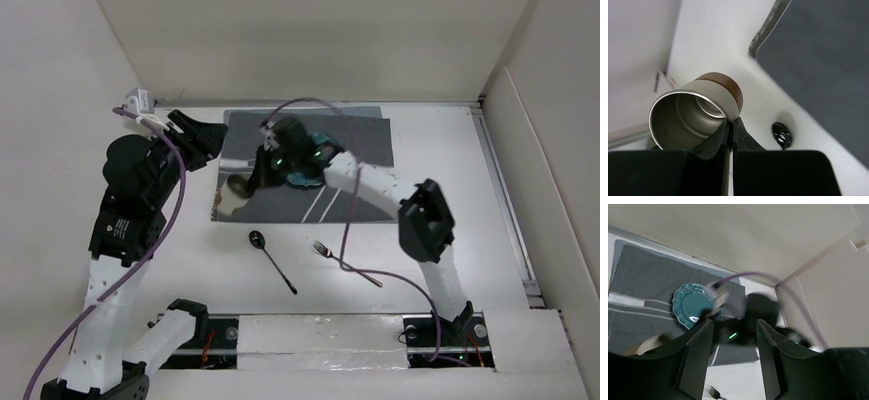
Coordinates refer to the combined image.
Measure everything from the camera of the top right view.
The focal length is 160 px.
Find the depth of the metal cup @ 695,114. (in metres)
0.180
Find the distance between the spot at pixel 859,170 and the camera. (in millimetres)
209
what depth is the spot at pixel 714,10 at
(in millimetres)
338
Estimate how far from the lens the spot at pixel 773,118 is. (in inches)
11.3
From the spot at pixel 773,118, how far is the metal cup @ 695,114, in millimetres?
153
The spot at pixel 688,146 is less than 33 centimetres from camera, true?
Yes
